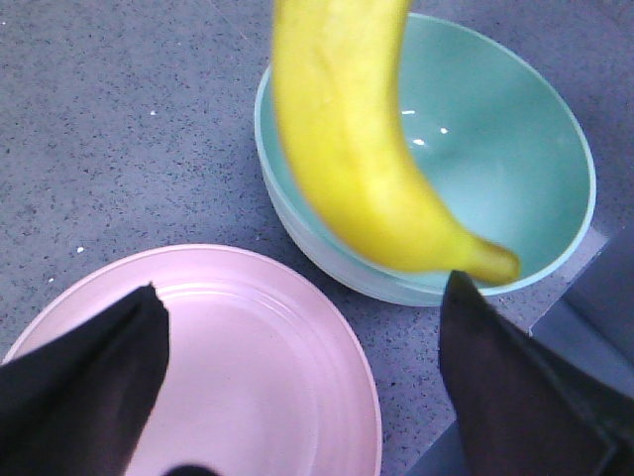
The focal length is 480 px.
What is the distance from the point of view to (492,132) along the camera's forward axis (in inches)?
13.54

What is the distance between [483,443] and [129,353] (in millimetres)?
70

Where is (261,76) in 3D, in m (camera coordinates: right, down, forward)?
(-0.047, -0.116, 0.407)

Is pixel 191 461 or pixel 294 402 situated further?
pixel 294 402

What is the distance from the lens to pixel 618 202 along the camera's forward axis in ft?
1.316

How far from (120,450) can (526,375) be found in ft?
0.244

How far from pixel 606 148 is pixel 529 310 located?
0.188 metres

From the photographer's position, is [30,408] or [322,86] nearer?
[30,408]

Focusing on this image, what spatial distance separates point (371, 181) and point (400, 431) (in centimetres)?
19.1

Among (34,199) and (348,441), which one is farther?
(34,199)

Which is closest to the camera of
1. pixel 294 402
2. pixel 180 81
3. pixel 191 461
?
pixel 191 461

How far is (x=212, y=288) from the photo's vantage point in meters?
0.298

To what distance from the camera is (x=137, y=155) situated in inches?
13.73

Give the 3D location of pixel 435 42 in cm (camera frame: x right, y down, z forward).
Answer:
(8.0, -11.9, 33.4)

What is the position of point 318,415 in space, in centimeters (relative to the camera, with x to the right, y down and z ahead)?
(0.0, 11.2, 27.5)

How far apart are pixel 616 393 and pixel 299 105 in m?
0.111

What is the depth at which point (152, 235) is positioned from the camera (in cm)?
32.0

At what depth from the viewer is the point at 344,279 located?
26.6 centimetres

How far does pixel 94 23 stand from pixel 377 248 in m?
0.358

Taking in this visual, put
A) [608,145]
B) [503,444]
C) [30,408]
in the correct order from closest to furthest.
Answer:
[30,408], [503,444], [608,145]

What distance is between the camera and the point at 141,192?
0.334 metres

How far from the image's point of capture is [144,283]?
0.942ft

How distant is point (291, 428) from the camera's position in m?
0.272
